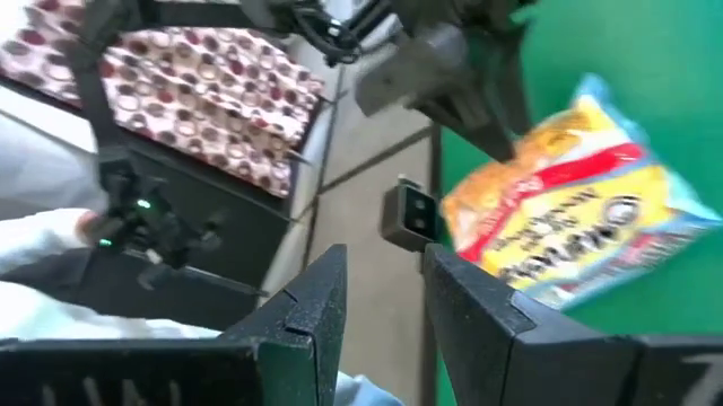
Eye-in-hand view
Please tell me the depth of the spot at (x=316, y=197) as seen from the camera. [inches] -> 93.9 inches
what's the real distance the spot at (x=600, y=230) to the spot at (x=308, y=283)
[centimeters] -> 18.8 centimeters
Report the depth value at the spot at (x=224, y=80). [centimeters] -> 227.8 centimeters
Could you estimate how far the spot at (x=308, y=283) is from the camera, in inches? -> 3.1 inches
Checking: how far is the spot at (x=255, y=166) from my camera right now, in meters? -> 2.392 meters
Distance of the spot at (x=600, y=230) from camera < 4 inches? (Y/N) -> N
